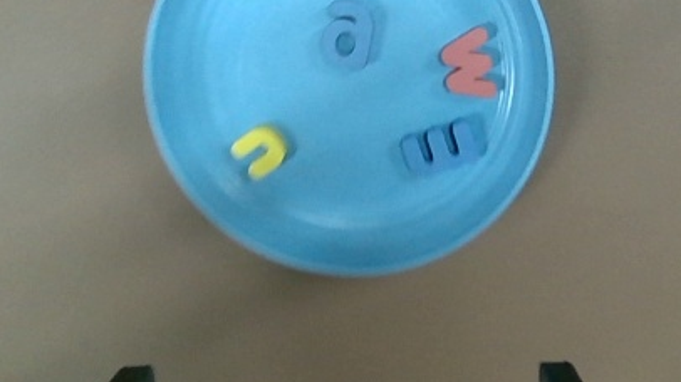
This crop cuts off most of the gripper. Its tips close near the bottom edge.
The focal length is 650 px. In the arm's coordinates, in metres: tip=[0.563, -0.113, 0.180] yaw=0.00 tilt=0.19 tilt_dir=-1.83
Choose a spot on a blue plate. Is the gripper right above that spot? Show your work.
Blue plate: pixel (349, 146)
Going straight down, the gripper lands at: (385, 144)
Offset right in the picture ≈ -0.019 m
Offset up in the picture ≈ -0.002 m
Picture right, in the arm's axes = (cos(yaw), sin(yaw)) = (cos(0.00), sin(0.00)) = (1.000, 0.000)
Picture up, in the arm's axes = (-sin(yaw), cos(yaw)) = (0.000, 1.000)
Move = offset right × picture right + offset up × picture up = -0.019 × (1.000, 0.000) + (-0.002) × (0.000, 1.000) = (-0.019, -0.002) m
Target = tip + move = (0.563, -0.113) + (-0.019, -0.002) = (0.544, -0.115) m
Length of the move = √((-0.019)² + (-0.002)²) = 0.019 m
Lined up (within 0.02 m)? 0.019 < 0.02, so yes
